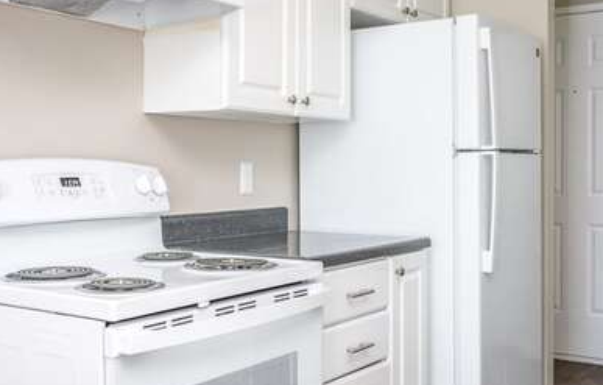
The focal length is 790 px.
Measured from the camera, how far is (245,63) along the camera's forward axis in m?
2.34

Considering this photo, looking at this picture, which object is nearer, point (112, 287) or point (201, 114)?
point (112, 287)

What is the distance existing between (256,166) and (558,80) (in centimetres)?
254

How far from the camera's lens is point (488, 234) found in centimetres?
283

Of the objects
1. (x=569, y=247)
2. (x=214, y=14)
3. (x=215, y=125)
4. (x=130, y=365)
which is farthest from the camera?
(x=569, y=247)

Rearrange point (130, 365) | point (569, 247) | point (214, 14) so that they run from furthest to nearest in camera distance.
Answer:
1. point (569, 247)
2. point (214, 14)
3. point (130, 365)

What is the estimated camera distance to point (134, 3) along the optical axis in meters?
2.12

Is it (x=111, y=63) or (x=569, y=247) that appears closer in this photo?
(x=111, y=63)

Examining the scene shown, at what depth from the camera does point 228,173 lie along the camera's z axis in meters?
2.78

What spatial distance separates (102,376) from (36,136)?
2.78 feet

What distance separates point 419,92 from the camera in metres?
2.85

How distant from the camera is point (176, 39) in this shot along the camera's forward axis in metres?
2.33

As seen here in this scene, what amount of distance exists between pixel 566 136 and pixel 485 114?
6.97ft

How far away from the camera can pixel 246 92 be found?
236cm

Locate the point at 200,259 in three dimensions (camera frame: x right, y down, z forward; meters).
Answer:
(-0.27, 0.18, 2.09)

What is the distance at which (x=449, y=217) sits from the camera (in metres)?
2.81

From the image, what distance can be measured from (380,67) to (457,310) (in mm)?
929

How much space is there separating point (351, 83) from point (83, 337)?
1750 mm

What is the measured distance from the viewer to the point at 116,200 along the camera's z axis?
2174 mm

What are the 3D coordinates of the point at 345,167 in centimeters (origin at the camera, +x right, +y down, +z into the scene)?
(17, -10, 300)

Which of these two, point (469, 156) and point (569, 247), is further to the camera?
point (569, 247)

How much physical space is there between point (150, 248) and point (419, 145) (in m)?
1.07

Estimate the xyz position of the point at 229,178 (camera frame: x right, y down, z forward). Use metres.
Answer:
(-0.26, -0.05, 2.79)
